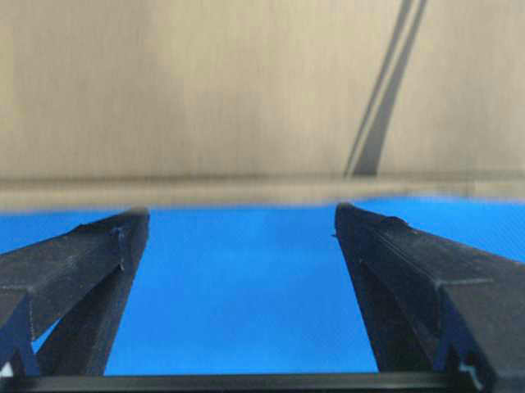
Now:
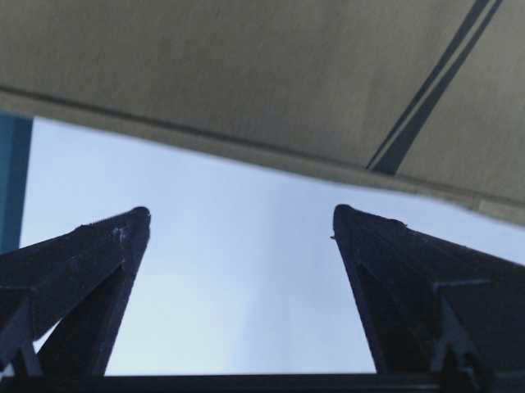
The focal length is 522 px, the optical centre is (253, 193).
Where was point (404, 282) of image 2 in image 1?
on the gripper
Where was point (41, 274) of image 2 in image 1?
on the gripper
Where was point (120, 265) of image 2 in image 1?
on the gripper
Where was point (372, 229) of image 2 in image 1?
on the gripper
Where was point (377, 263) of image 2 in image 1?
on the gripper
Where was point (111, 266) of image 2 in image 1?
on the gripper
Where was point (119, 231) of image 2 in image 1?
on the gripper
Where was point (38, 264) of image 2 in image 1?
on the gripper
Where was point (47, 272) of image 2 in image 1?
on the gripper
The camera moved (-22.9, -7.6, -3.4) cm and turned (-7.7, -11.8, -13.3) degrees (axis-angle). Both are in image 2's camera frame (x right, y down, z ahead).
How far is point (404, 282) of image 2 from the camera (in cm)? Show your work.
Same point in image 1: it moves with the camera, so can't triangulate
Depth: about 10.7 cm
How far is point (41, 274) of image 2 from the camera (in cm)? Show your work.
Same point in image 1: it moves with the camera, so can't triangulate
Depth: about 10.3 cm
